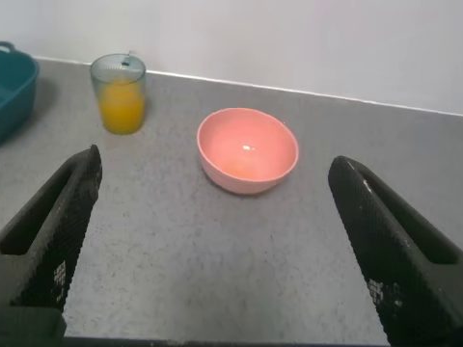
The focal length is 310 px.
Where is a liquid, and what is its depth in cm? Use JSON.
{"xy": [121, 95], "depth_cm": 47.6}
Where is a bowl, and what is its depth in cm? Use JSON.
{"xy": [247, 145], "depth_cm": 51.3}
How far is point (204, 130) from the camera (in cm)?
47.1
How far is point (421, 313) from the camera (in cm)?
7.3
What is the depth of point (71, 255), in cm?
9.3
